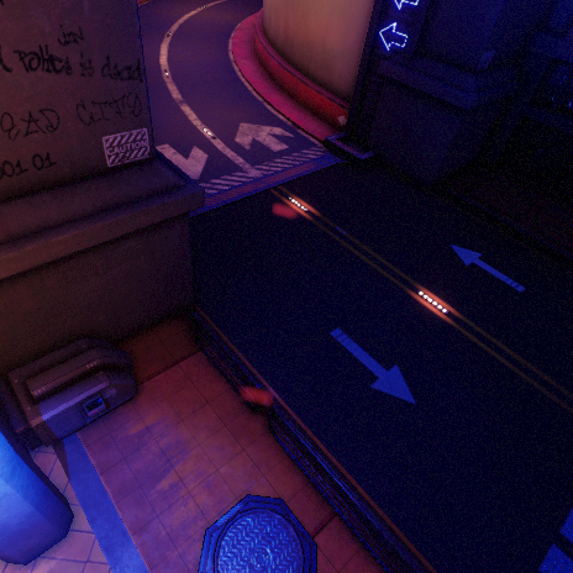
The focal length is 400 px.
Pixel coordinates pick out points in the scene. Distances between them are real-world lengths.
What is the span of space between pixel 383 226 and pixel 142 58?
10989 mm

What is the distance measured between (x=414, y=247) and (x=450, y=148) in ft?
17.0

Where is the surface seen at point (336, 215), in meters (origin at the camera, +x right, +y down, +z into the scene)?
(1.97, -2.82, 15.87)

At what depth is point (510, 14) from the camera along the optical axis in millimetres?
14508

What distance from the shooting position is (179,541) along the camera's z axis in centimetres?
735

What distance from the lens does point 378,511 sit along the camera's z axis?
8.37m

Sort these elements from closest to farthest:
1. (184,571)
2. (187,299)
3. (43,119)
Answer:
(43,119)
(184,571)
(187,299)

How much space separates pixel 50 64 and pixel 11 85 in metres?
0.65

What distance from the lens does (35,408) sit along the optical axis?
7464 millimetres

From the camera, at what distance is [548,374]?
11554mm

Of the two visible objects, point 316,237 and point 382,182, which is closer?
point 316,237

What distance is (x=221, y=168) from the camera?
683 inches

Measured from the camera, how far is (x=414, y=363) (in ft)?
36.8

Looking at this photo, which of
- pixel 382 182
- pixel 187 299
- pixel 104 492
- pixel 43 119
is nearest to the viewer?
pixel 43 119

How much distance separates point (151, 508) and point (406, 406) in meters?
6.42

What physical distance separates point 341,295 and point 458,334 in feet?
12.2

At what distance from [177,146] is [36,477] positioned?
51.3ft

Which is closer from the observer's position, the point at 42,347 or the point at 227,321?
the point at 42,347

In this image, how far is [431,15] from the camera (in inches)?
611

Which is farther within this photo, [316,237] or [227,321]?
[316,237]

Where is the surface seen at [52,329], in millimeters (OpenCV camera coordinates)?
(-5147, 940, 8493)

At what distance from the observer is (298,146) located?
19.7 meters

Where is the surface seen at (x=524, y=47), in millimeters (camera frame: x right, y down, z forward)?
(9850, -9918, 16883)
